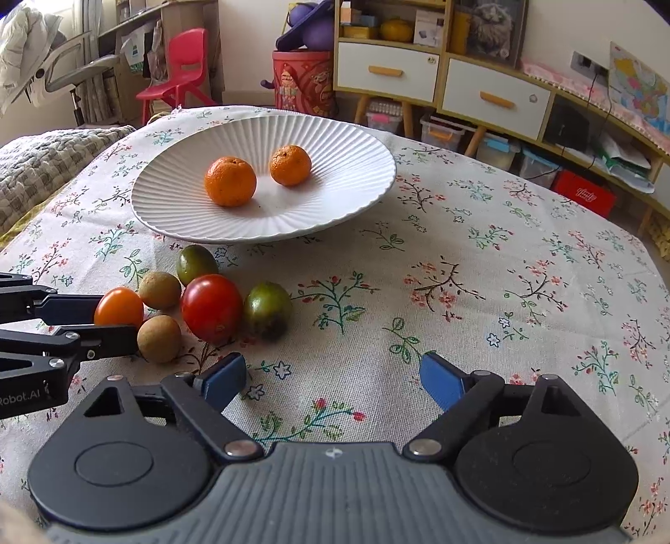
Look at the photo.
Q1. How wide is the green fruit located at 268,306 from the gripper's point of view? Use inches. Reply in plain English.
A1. It measures about 1.0 in.

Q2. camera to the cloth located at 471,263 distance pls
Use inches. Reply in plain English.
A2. That's 8.6 in.

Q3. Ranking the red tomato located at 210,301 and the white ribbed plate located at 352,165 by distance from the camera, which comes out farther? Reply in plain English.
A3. The white ribbed plate, I'd say.

